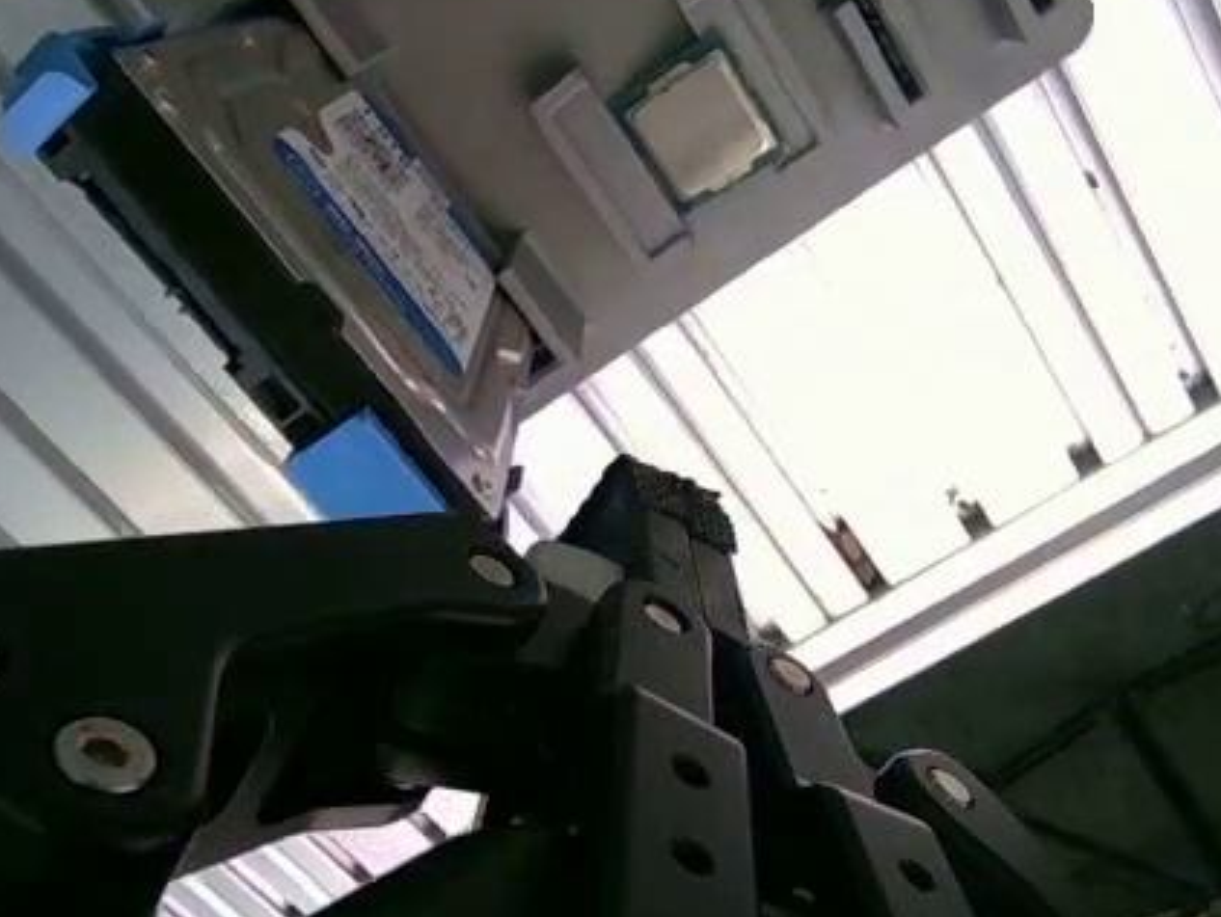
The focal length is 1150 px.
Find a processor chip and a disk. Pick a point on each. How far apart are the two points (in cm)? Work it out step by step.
Processor chip: at (701, 122), depth ≈ 31.2 cm
Disk: at (339, 201), depth ≈ 23.3 cm
Offset in the image plane ≈ 9.5 cm
Depth offset = 31.2 − 23.3 = 7.9 cm
Total distance = √(offset in the image plane² + depth offset²) = √(9.5² + 7.9²) = 12.4 cm
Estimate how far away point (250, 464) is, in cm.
38.6
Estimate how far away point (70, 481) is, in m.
0.391
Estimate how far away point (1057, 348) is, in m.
0.358
